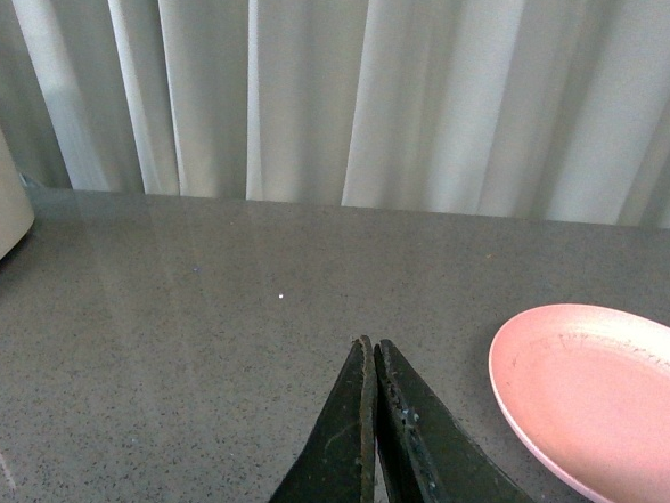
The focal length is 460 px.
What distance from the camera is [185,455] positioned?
342 mm

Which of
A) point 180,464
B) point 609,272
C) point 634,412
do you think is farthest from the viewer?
point 609,272

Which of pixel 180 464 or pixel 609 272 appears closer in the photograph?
pixel 180 464

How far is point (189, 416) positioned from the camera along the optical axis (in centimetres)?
37.3

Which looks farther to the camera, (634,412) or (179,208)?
(179,208)

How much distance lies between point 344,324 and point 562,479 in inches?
9.35

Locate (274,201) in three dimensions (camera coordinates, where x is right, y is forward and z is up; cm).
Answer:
(-9.9, 74.1, 8.1)

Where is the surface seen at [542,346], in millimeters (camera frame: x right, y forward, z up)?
(205, 447, -93)

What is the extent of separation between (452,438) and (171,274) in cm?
53.6

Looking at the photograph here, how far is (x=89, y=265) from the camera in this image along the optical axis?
573mm

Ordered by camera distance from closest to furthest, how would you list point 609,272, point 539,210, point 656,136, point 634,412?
point 634,412, point 609,272, point 656,136, point 539,210

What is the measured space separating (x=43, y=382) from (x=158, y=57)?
0.45 metres

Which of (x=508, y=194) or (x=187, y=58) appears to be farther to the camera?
(x=508, y=194)

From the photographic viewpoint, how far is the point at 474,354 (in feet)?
1.46

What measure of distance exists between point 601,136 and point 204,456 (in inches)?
24.82

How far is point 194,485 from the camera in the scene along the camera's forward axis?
322 mm

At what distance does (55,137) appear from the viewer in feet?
2.44

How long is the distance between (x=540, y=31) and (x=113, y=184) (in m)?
0.67

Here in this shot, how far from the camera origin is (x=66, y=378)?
40.8cm

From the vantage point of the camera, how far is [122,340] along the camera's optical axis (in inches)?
17.82

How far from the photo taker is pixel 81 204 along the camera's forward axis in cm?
72.3

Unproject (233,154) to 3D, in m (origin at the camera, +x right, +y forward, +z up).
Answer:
(-0.162, 0.721, 0.153)

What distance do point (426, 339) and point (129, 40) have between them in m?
0.54
